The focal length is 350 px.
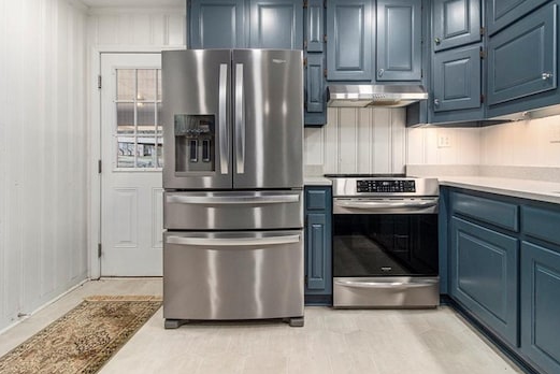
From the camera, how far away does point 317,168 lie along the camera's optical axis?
303 cm

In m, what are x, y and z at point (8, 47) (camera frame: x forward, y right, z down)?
(2.26, -1.72, -0.88)

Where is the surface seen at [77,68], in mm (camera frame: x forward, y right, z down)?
(3026, -1716, -1013)

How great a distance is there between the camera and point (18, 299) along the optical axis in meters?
2.40

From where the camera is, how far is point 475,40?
96.3 inches

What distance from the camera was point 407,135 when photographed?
3.02m

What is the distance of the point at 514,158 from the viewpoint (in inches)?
101

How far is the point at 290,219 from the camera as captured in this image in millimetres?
2273

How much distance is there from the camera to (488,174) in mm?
2830

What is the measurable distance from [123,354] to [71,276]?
1.35 meters

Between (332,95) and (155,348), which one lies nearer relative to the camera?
(155,348)

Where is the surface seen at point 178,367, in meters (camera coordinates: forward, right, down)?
(1.86, -0.52, 0.92)

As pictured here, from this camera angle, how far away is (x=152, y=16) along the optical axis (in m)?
3.15

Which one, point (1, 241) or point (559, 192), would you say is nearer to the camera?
point (559, 192)

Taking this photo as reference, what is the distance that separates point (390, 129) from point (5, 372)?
2.98 meters

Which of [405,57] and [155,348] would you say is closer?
[155,348]

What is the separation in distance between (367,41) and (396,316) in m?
2.03

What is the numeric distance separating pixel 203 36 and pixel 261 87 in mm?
847

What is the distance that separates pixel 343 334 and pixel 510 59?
2.00 metres

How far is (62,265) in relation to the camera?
9.48 ft

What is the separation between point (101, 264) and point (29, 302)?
0.78 m

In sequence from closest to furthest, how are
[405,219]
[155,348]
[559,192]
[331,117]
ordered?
1. [559,192]
2. [155,348]
3. [405,219]
4. [331,117]

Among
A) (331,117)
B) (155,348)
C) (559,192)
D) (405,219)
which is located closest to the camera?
(559,192)
